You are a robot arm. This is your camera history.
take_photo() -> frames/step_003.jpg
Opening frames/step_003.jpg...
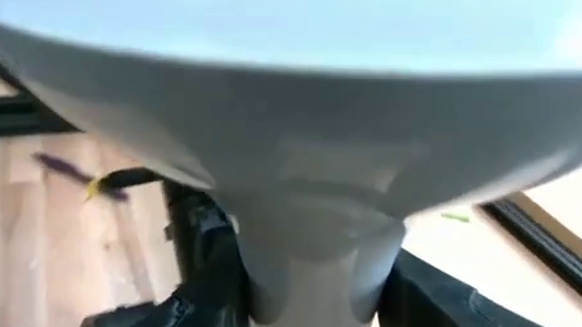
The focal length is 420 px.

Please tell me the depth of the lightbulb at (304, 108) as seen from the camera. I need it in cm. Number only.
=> 4.9
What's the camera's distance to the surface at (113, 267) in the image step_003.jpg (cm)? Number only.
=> 36.0
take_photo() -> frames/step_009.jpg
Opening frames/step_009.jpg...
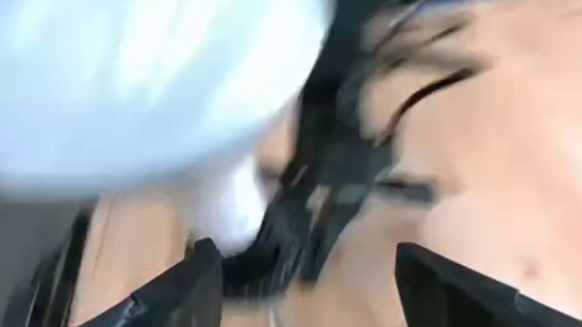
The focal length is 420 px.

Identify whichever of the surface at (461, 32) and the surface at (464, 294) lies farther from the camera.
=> surface at (461, 32)
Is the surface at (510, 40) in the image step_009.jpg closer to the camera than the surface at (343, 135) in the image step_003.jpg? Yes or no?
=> No
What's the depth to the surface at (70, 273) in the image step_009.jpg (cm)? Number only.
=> 41.7
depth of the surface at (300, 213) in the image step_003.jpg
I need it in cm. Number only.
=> 6.4
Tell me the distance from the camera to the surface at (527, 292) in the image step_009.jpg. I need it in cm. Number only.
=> 35.0
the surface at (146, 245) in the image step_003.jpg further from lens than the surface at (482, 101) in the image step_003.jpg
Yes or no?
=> Yes
